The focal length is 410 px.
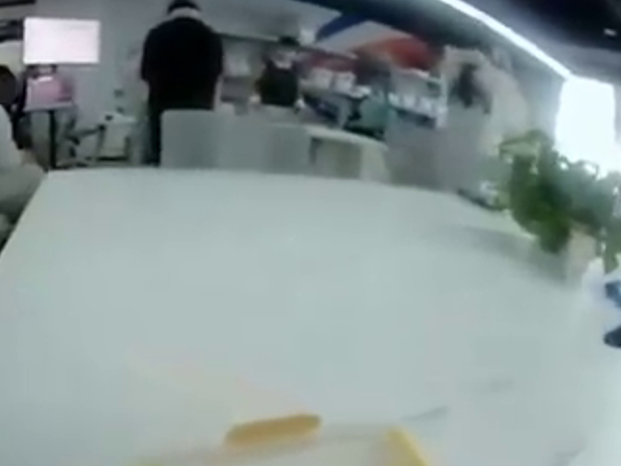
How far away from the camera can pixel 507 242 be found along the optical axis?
1017 mm

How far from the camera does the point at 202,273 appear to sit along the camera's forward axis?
511mm

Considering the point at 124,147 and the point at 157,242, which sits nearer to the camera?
the point at 157,242

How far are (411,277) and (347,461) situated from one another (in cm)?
40.0

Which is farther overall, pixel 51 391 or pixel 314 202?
pixel 314 202

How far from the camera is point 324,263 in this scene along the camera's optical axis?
61.3 cm

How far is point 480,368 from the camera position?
0.417 meters

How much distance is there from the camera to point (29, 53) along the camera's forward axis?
2106 mm

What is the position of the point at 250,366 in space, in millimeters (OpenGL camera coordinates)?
(-51, -117, -346)

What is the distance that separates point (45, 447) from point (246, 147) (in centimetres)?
99.5

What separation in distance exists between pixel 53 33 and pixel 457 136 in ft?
8.393

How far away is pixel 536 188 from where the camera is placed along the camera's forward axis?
0.802 m

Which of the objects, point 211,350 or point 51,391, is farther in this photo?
point 211,350

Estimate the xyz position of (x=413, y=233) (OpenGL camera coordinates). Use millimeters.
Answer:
(227, 6, -889)

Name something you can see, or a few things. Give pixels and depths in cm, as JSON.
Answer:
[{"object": "white table", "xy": [235, 287], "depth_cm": 48.9}]

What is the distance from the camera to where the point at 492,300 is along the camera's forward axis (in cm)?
61.2

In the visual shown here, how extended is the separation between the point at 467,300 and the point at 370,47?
4910 millimetres

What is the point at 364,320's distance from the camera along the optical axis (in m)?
0.471
